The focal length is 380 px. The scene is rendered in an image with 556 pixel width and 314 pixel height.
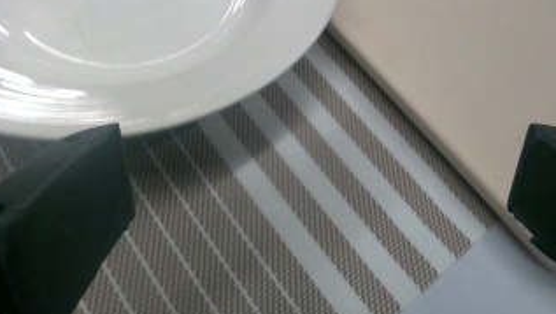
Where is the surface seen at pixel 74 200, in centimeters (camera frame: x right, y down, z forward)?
(-3.7, 0.8, 7.0)

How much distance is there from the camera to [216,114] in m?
0.183

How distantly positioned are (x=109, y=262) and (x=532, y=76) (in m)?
0.232

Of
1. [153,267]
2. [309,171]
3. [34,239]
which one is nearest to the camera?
[34,239]

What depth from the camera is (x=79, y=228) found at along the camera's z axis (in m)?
0.072

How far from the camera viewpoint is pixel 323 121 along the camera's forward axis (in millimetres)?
187

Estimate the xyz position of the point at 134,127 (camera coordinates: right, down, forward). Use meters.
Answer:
(-0.051, -0.010, 0.137)

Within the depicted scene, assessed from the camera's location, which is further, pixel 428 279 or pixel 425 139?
pixel 425 139

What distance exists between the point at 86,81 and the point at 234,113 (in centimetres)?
6.5

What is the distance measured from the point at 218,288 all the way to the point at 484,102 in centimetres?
16.3

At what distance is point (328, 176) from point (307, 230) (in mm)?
28

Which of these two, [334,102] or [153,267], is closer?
[153,267]

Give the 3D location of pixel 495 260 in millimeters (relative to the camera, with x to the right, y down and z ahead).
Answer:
(97, 46, 163)

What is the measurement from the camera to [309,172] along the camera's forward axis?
17.4 cm

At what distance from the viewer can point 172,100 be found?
0.147 m

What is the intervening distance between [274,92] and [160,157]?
6.3 cm

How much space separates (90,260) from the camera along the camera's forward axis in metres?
0.075

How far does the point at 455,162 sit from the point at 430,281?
58 mm

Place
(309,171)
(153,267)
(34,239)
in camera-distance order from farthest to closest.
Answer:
(309,171) > (153,267) > (34,239)

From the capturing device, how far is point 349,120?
18.8cm

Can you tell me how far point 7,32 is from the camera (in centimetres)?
17.8

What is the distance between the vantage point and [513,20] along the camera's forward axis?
0.223 metres

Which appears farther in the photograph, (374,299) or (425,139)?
(425,139)
